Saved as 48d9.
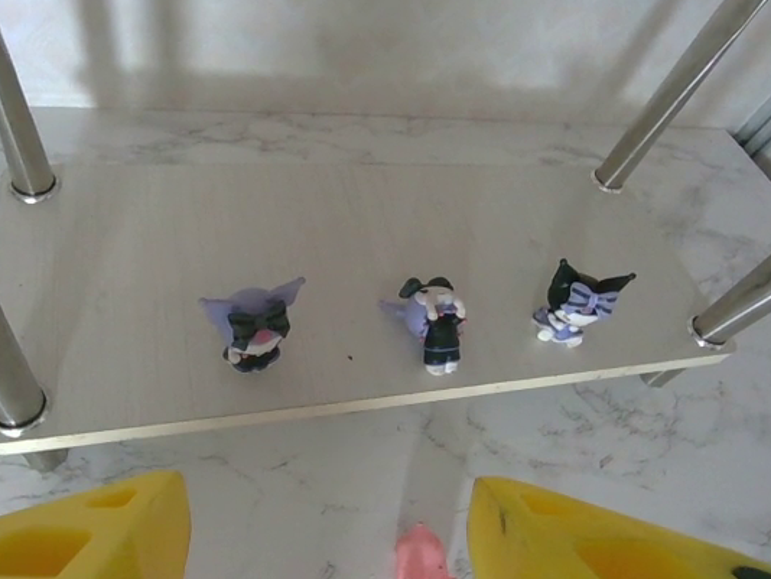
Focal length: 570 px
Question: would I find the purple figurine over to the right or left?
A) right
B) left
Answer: B)

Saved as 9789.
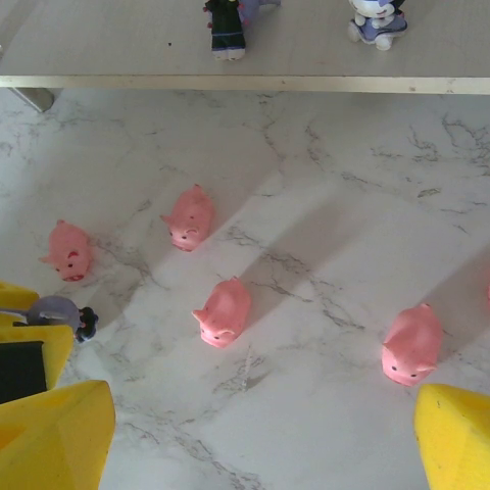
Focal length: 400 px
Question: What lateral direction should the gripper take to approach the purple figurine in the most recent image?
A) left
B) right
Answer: B)

